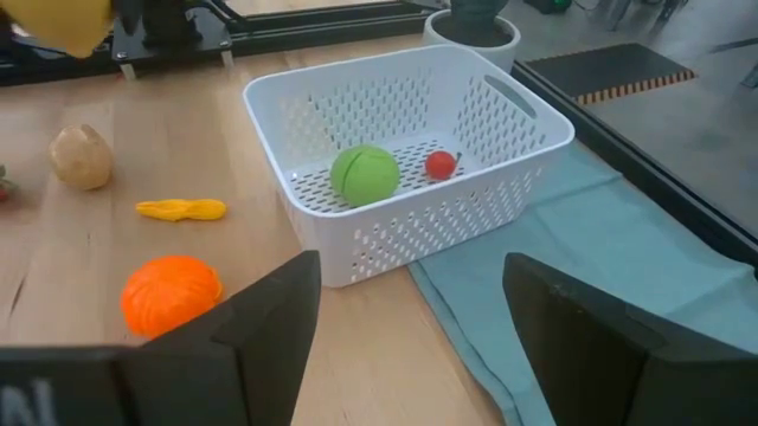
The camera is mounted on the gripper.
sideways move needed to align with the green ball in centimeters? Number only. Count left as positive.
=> +2.0
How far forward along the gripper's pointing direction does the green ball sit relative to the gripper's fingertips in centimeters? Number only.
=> 18.1
